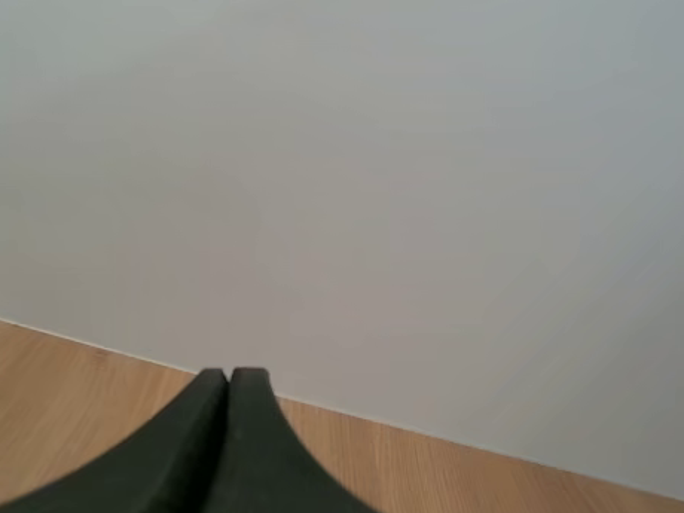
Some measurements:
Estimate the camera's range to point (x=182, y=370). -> 43.7 cm
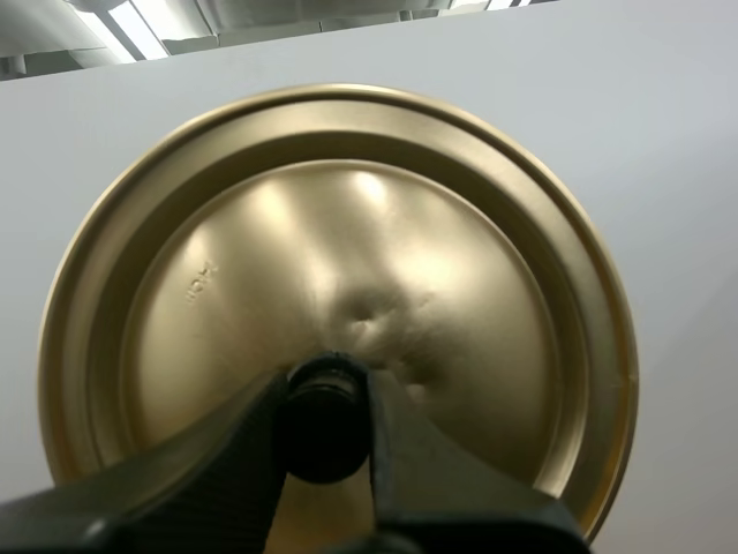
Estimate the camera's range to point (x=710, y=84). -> 49.3 cm
